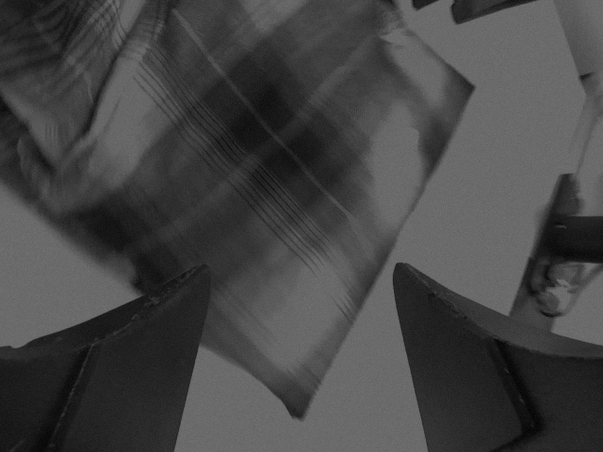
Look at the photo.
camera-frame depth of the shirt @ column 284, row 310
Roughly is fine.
19 centimeters

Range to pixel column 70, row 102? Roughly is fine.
15 centimeters

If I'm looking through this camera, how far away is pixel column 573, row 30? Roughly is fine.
58 centimeters

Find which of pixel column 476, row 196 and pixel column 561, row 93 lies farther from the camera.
Pixel column 561, row 93

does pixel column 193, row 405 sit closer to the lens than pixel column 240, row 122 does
No

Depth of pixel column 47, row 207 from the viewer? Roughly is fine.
17 centimeters

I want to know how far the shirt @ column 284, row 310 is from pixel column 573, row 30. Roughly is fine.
67 centimeters

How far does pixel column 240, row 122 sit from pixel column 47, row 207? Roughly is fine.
9 centimeters

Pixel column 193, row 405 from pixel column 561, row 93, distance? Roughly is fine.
63 centimeters

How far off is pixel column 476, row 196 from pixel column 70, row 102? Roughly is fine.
38 centimeters

